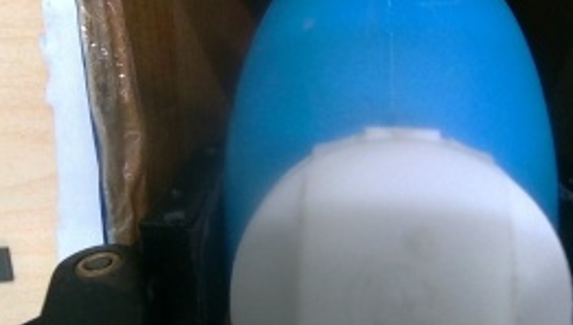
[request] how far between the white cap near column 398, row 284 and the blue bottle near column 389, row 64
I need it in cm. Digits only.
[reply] 3.2
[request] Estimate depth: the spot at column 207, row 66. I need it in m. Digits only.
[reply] 0.105
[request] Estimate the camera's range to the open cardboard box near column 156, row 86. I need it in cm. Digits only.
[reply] 9.3
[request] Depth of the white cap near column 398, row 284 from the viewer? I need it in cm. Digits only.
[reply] 5.6
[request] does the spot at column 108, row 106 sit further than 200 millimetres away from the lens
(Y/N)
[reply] N
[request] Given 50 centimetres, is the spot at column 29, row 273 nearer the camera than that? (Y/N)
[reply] Y
